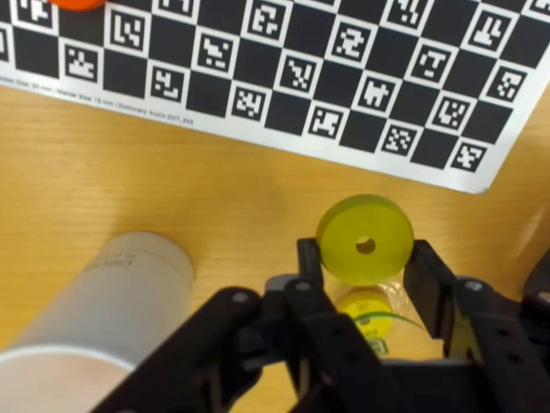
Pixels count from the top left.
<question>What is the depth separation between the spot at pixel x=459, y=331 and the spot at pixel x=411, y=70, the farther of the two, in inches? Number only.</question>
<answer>3.5</answer>
